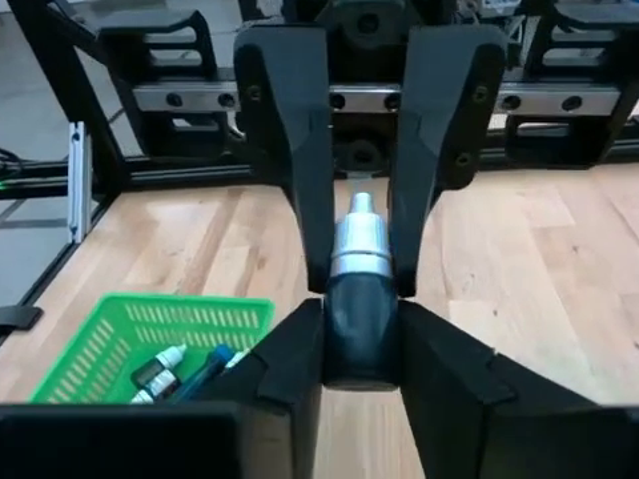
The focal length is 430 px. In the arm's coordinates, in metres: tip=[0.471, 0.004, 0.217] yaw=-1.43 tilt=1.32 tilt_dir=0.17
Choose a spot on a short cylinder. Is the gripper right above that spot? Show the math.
Short cylinder: pixel (361, 261)
Where the gripper would land: (357, 314)
Error right in the image ≈ 0.002 m
Error up in the image ≈ 0.000 m
Image right, in the arm's axes = (cos(yaw), sin(yaw)) = (cos(-1.43), sin(-1.43)) = (0.140, -0.990)
Image up, in the arm's axes = (-sin(yaw), cos(yaw)) = (0.990, 0.140)
Move = error right × image right + error up × image up = 0.002 × (0.140, -0.990) + 0.000 × (0.990, 0.140) = (0.000, -0.002) m
Target = tip + move = (0.471, 0.004) + (0.000, -0.002) = (0.471, 0.002) m
Length of the move = √(0.000² + (-0.002)²) = 0.002 m
Lined up (within 0.02 m)? 0.002 < 0.02, so yes
